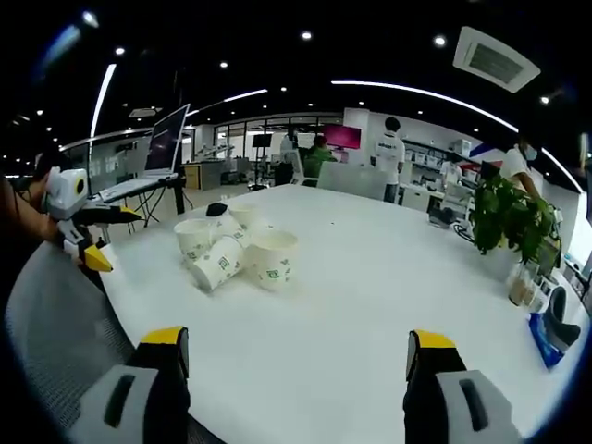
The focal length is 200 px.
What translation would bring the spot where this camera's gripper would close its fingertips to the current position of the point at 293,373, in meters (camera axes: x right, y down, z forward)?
(-0.015, 0.095, 0.048)

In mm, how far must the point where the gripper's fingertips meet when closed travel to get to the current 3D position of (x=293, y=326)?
132

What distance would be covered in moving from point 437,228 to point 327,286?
0.684m

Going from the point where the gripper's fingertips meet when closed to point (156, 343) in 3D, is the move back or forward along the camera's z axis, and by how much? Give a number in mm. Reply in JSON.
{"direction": "back", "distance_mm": 63}

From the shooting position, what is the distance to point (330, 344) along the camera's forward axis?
21.6cm

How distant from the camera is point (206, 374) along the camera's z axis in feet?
0.516

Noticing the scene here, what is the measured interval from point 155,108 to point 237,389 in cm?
565.5

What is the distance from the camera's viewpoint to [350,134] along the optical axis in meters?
2.608

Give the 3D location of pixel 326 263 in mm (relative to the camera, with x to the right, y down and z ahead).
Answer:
(63, 57, 400)

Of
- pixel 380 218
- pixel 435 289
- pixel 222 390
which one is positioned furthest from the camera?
pixel 380 218

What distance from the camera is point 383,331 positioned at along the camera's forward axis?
232 millimetres

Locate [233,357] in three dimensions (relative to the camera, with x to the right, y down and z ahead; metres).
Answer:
(-0.073, 0.141, 0.186)

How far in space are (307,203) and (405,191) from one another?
2142mm

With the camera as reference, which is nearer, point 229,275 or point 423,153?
point 229,275

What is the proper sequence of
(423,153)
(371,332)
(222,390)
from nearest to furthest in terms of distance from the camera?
(222,390)
(371,332)
(423,153)

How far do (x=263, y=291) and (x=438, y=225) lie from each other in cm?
82.9

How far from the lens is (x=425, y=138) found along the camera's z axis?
141.94 inches

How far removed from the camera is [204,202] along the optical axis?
331.2 centimetres

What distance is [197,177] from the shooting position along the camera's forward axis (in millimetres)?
4313

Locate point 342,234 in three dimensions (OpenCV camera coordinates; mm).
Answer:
(132, -4, 549)

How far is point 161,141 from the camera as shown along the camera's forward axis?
1.818ft

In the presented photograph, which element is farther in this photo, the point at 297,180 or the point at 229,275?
the point at 297,180

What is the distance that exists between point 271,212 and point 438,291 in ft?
1.898

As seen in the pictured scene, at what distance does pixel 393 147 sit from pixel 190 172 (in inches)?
183.66

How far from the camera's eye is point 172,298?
25.7 centimetres

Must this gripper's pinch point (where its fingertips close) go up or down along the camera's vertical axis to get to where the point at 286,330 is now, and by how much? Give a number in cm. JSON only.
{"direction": "down", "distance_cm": 6.9}
